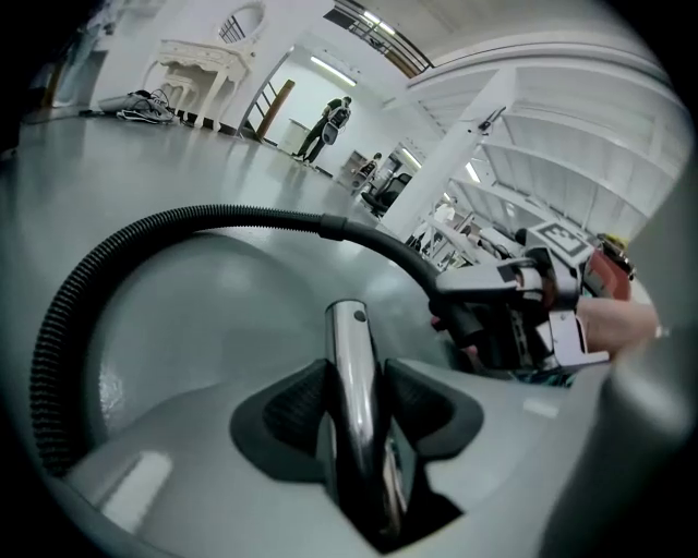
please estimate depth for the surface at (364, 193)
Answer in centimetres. approximately 227.2 centimetres
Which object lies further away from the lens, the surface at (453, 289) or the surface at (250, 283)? the surface at (250, 283)
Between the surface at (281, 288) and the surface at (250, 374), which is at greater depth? the surface at (281, 288)
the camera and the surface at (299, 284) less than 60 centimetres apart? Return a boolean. true
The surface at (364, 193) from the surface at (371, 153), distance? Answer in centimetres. approximately 283.2 centimetres
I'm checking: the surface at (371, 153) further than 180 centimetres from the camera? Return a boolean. true
